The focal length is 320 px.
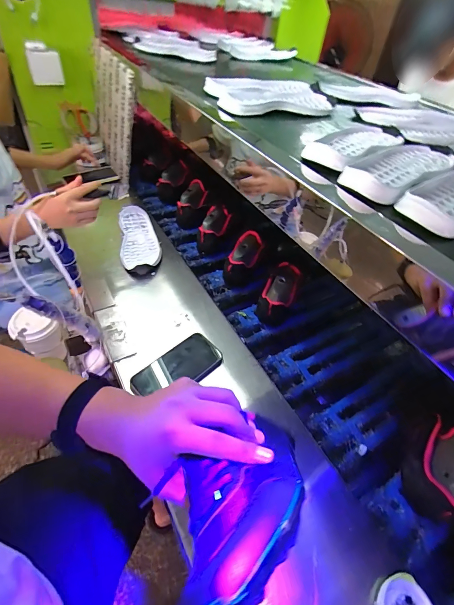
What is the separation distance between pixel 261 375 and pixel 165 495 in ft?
1.118

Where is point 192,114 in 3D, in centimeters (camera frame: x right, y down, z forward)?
(-14.2, -78.8, 127.9)

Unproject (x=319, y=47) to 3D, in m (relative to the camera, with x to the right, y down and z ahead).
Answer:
(0.446, -1.232, 1.453)

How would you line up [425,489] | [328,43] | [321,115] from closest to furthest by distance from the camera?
[425,489] → [321,115] → [328,43]

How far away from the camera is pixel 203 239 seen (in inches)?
33.94

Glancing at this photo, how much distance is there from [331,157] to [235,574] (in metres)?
0.477

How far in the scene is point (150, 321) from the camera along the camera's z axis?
0.667 meters

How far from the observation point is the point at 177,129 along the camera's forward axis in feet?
4.643

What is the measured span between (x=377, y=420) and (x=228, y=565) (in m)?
0.528

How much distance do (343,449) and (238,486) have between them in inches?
16.31

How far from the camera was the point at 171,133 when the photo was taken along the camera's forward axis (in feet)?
4.971

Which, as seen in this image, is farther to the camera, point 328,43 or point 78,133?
point 328,43

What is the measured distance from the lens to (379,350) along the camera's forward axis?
70.9 centimetres

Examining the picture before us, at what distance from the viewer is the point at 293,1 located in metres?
1.240

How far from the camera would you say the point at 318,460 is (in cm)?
52.4

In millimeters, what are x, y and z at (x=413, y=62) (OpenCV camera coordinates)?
(800, -1033, 1293)

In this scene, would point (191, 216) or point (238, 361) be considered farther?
point (191, 216)

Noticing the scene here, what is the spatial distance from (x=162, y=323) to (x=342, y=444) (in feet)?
1.355

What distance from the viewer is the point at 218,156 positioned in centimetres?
123.5

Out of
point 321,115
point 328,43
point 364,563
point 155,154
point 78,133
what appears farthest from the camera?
point 328,43

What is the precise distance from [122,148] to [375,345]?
0.965 m

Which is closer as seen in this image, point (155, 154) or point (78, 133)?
point (155, 154)

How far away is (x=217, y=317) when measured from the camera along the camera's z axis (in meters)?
0.706
